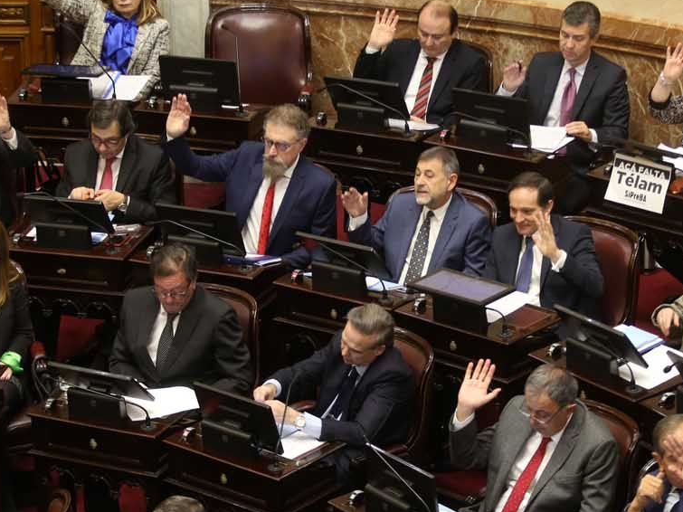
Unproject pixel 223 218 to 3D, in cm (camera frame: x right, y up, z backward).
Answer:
(-52, 17, -1385)

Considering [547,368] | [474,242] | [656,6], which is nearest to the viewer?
[547,368]

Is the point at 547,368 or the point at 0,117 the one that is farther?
the point at 0,117

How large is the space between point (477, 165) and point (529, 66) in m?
1.35

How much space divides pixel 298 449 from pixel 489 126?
4106mm

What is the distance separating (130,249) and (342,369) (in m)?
1.90

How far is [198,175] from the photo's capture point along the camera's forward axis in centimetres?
1552

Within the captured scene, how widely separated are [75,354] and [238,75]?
8.46 feet

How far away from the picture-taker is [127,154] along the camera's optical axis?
50.1 ft

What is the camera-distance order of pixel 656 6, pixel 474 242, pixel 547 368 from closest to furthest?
pixel 547 368 → pixel 474 242 → pixel 656 6

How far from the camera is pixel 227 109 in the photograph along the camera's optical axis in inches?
644

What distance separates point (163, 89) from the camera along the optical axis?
54.0ft

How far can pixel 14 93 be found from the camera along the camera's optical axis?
55.5 feet

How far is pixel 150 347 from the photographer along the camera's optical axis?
13144 mm

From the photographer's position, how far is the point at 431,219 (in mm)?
14315

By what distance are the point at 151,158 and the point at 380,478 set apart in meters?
4.67

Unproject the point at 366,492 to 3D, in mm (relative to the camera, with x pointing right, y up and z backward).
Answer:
(89, -830, -11038)

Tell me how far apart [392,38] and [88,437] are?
580 cm

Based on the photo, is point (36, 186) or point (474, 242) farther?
point (36, 186)

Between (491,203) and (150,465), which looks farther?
(491,203)

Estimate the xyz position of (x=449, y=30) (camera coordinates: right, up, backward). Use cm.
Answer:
(57, 120, -1678)

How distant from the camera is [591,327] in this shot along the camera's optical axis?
1201cm

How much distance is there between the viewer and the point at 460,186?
15.6 metres
